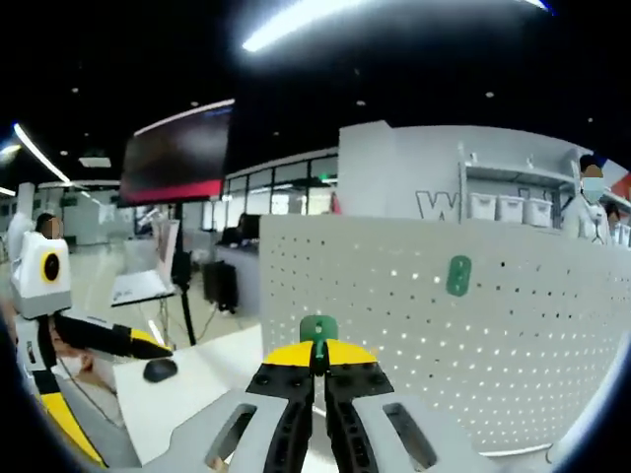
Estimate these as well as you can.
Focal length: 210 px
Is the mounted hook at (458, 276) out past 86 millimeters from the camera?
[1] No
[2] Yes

2

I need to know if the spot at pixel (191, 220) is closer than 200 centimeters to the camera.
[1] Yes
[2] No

2

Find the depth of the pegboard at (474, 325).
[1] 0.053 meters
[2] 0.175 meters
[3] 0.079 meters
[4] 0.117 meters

2

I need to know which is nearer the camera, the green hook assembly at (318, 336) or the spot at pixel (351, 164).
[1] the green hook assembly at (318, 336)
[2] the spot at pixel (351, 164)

1

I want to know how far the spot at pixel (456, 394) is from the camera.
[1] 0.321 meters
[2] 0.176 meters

2

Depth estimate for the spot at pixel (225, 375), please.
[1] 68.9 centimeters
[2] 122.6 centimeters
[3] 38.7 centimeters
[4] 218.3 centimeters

3

